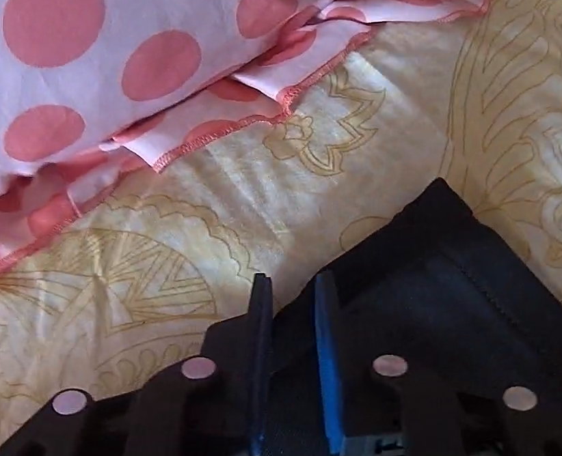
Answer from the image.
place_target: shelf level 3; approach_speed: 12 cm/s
Work out whether the point at (186, 63) or the point at (429, 98) is the more distant one. Answer in a sentence. Answer: Between the point at (186, 63) and the point at (429, 98), the more distant from the lens is the point at (429, 98).
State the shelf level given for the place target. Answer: Shelf level 3
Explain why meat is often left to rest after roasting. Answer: Resting lets the juices settle back through the meat so that less runs out when it is cut.
How much greater is the camera distance to the point at (145, 161) than to the point at (86, 37)? Answer in a sentence. Answer: Compared with the point at (86, 37), the point at (145, 161) is farther from the lens by 50 mm.
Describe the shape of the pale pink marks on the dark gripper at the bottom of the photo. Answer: Round, like small ovals
distance from camera to the point located at (452, 256)? Answer in a sentence. Answer: The picture puts the point located at (452, 256) at a depth of 125 mm.
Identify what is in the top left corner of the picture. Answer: It is a pale fabric with large pinkish-red polka dots and a ruffled edge.
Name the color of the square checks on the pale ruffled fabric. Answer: The pale ruffled fabric has pinkish-red round dots rather than square checks.
